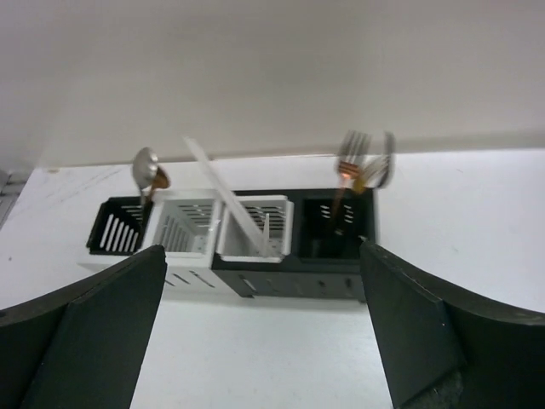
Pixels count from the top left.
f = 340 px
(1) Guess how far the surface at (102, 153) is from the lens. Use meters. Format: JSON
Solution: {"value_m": 0.663}
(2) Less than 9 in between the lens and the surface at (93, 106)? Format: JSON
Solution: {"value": false}
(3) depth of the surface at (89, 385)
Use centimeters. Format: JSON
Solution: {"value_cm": 8.8}
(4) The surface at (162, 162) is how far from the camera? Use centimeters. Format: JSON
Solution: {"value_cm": 66.9}
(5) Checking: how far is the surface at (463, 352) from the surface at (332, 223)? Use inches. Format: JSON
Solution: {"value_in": 13.5}
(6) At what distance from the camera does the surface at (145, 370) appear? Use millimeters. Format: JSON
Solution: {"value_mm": 472}
